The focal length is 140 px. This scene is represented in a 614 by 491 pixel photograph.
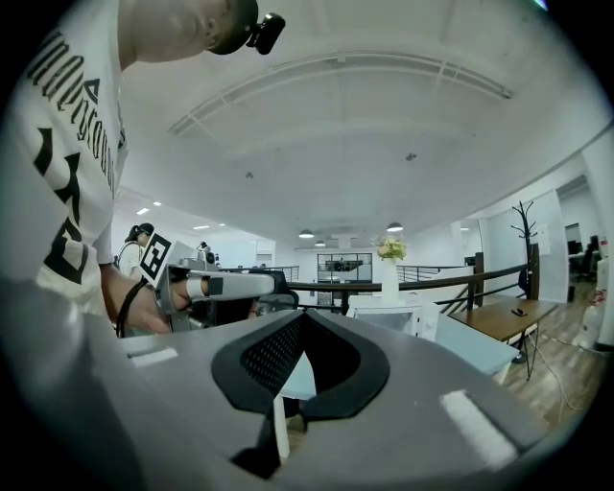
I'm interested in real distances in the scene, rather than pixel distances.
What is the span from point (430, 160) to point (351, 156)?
6.246ft

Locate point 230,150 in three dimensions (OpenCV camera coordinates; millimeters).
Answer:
(-1537, -1793, 2427)

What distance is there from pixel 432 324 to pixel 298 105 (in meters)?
2.92

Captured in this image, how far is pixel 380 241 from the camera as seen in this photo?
0.81 metres

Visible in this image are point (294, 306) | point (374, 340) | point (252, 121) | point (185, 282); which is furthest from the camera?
point (252, 121)

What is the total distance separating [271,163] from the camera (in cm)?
295.5

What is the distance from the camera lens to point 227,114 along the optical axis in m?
1.73

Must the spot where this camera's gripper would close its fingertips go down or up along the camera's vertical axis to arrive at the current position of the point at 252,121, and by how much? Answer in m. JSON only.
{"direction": "up", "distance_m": 2.059}

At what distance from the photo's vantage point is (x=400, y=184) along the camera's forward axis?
342.7 centimetres

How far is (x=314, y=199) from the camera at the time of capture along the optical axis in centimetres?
433.5

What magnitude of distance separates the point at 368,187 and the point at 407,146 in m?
1.52

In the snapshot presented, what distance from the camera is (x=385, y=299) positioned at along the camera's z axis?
2.364 feet

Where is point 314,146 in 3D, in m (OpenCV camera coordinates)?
(0.127, -1.869, 2.603)

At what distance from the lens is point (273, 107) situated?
5.883 feet

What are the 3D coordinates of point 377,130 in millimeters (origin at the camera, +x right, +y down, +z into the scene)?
(1267, -1983, 2125)

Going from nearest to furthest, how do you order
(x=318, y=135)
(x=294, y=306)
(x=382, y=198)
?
(x=294, y=306) → (x=318, y=135) → (x=382, y=198)

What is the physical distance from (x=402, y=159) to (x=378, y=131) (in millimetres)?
992

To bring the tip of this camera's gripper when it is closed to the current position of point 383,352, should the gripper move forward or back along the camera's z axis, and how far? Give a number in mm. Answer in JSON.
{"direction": "back", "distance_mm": 53}

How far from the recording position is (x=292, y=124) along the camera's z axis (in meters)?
2.12

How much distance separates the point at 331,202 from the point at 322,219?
1.16 meters

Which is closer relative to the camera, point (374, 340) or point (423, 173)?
point (374, 340)

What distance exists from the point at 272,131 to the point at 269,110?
41.9 cm

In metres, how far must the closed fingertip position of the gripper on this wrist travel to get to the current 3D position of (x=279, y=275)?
1.05

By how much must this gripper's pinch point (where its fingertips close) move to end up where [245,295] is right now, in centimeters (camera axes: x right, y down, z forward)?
(-6.6, 1.2, 4.9)

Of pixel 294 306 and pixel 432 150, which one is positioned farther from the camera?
pixel 432 150

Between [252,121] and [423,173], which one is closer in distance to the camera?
[252,121]

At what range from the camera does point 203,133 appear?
6.226 ft
